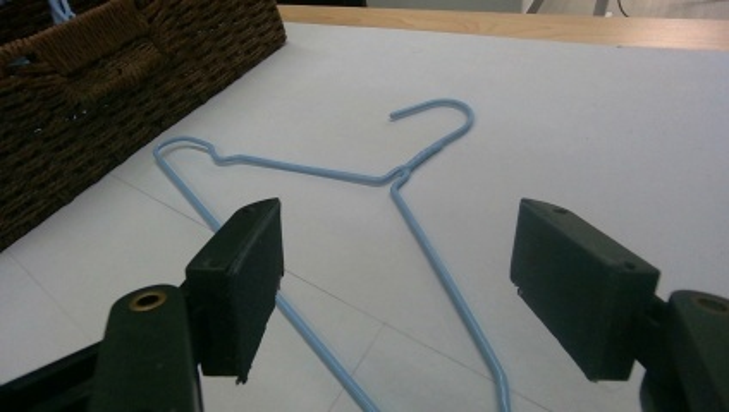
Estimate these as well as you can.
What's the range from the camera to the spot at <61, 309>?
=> Around 23.7 centimetres.
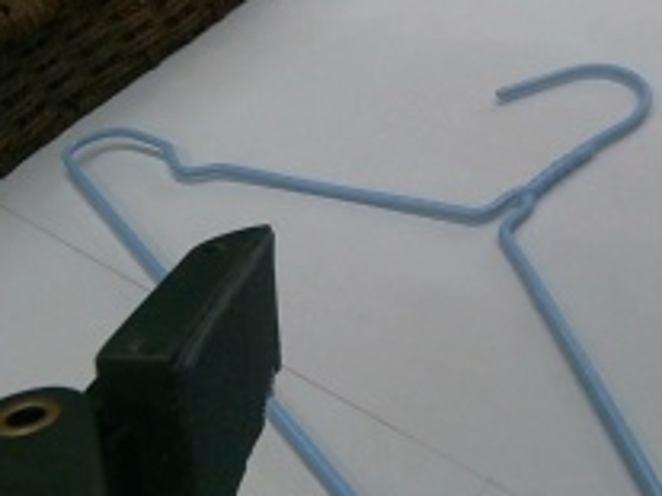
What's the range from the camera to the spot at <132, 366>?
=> Around 7.3 centimetres.
